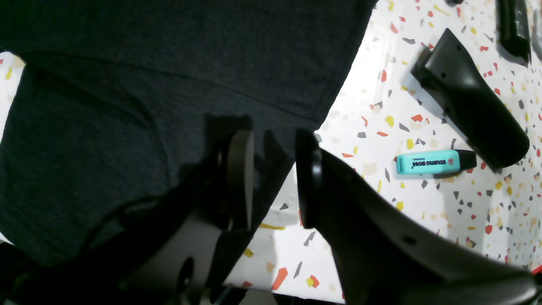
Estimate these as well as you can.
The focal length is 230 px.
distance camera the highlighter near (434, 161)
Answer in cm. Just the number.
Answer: 24.7
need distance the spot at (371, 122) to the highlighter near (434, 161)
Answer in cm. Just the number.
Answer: 8.1
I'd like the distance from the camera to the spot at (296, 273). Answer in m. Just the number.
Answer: 0.213
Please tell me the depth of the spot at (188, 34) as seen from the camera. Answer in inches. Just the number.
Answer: 7.6
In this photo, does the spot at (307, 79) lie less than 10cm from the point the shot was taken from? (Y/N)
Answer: N.
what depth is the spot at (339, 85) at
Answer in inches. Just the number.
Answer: 9.0
